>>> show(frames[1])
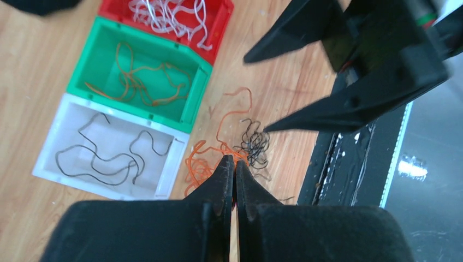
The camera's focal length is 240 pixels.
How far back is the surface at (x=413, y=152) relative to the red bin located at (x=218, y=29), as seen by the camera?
The surface at (x=413, y=152) sits 6.2 cm further back.

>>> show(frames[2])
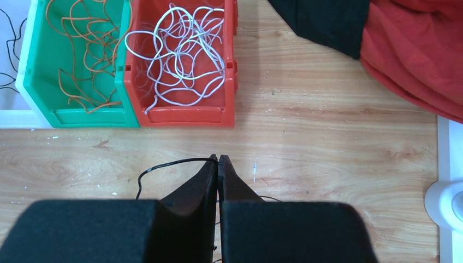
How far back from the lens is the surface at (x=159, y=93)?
It's about 30.7 cm away.

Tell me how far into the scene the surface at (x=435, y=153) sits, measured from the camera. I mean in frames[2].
28.6 cm or so.

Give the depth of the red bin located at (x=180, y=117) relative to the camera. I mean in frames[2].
I'd say 28.5 cm.

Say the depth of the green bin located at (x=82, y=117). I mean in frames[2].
I'd say 29.5 cm.

